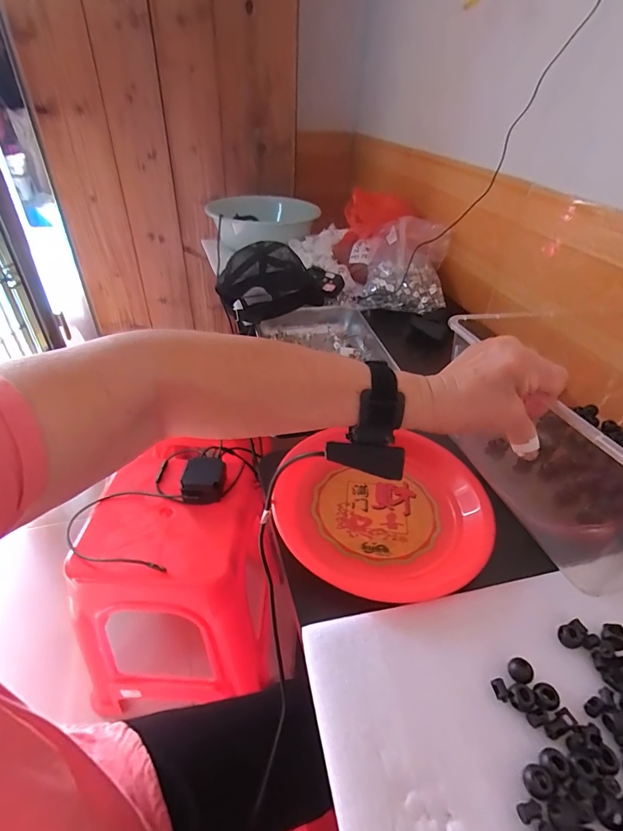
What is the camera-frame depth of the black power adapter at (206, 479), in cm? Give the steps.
Edges: (203, 454), (203, 504)
Real size parallel to the image plane ≈ 9.6 cm
Size in the image = 504 − 454 = 50 px
Focal length ≈ 410 px
Depth = focal length × real size ÷ size in the image = 410 × 9.6 ÷ 50 = 78.7 cm
